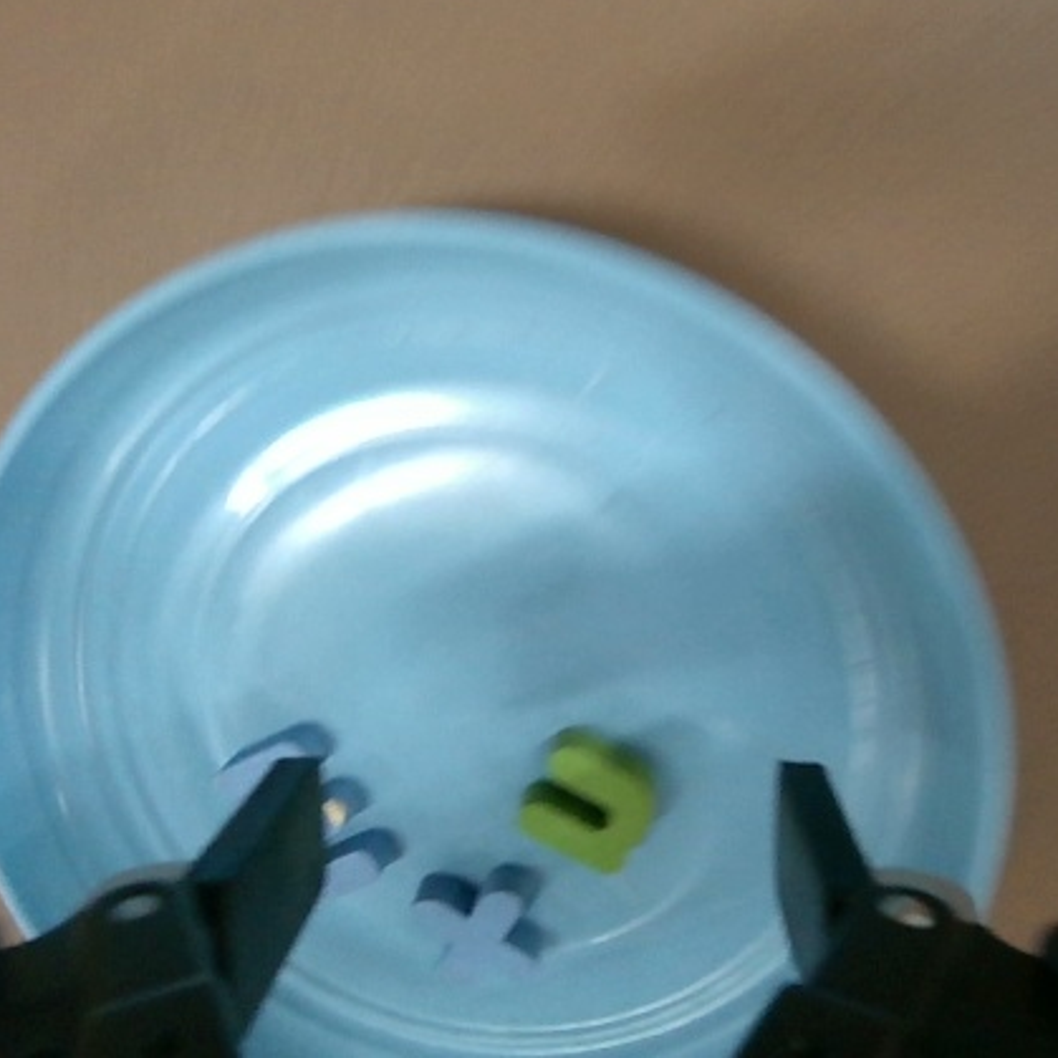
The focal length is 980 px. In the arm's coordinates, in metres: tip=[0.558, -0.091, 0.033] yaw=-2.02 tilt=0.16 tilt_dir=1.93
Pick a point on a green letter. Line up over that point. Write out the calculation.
Green letter: pixel (592, 799)
Spot straight below the gripper: (572, 751)
Offset right in the picture ≈ 0.003 m
Offset up in the picture ≈ -0.012 m
Picture right, in the arm's axes = (cos(yaw), sin(yaw)) = (cos(-2.02), sin(-2.02)) = (-0.434, -0.901)
Picture up, in the arm's axes = (-sin(yaw), cos(yaw)) = (0.901, -0.434)
Move = offset right · picture right + offset up · picture up = 0.003 · (-0.434, -0.901) + (-0.012) · (0.901, -0.434) = (-0.012, 0.003) m
Goal = tip + move = (0.558, -0.091) + (-0.012, 0.003) = (0.546, -0.088) m
Length of the move = √((-0.012)² + 0.003²) = 0.012 m
Already lined up (within 0.02 m)? 0.012 < 0.02, so yes
